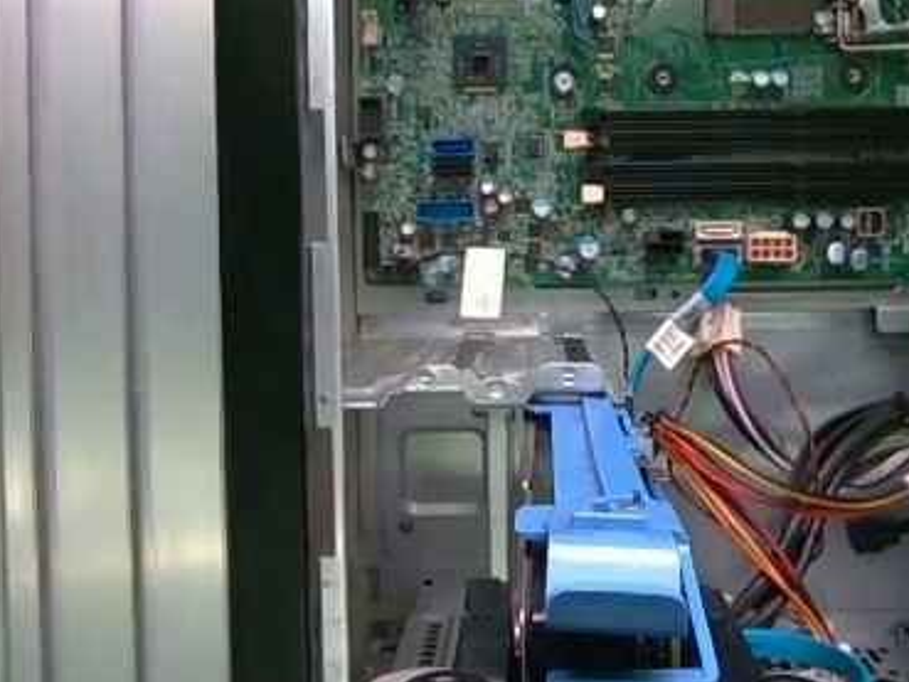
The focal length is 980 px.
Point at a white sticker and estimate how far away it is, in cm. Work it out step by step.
Location: (481, 259)
Endpoints: (480, 319), (486, 246)
Span in pixels = sqrt((486 - 480)^2 + (319 - 246)^2) = 73 px
True span ≈ 2.5 cm
Distance from the camera = focal length * true span / span in pixels = 980 * 2.5 / 73 = 33.6 cm
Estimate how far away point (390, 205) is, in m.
0.39
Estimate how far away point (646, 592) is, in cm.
12.2
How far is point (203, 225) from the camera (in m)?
0.40
